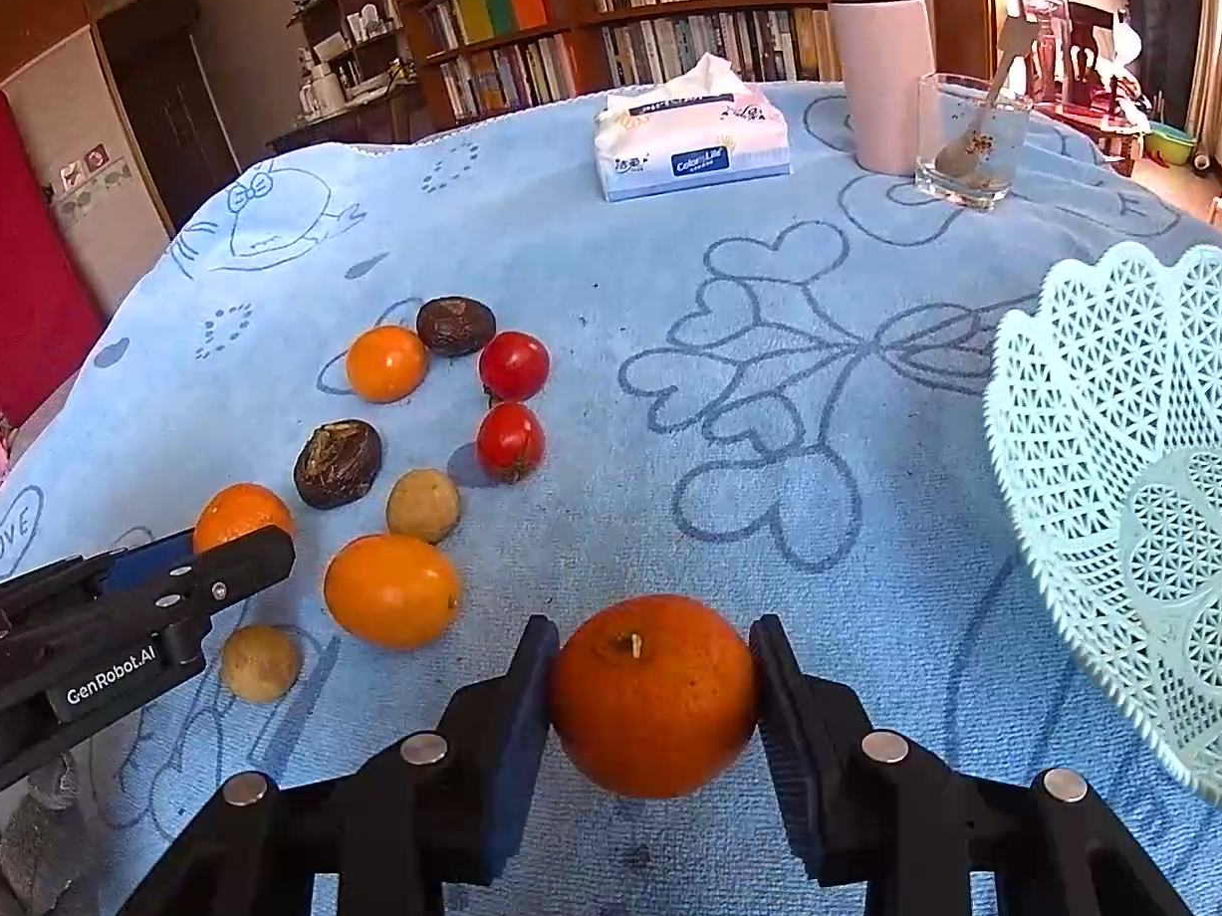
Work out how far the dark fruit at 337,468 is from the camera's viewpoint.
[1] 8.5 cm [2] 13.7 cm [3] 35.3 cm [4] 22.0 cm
4
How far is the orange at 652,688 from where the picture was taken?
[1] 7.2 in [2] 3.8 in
2
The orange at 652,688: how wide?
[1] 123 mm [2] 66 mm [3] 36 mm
3
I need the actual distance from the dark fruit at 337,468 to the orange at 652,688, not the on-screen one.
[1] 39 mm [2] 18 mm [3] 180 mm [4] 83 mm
3
